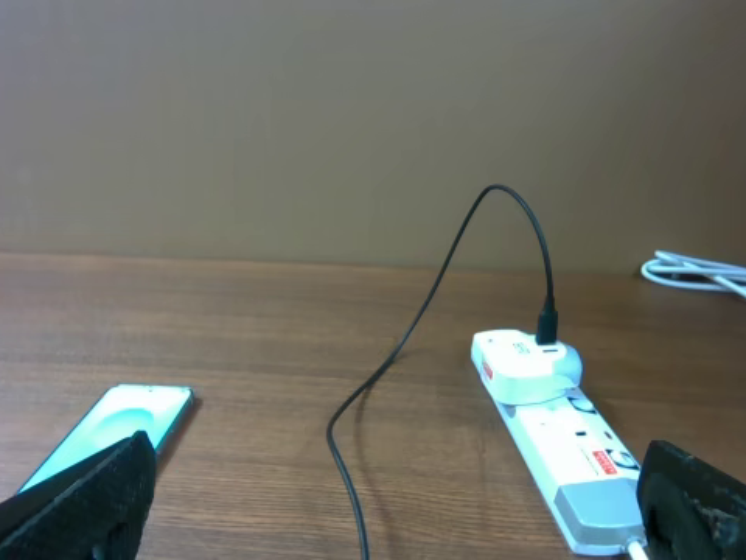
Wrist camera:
Question: How far apart are the fingertips and the phone? [inches]
Answer: 13.6

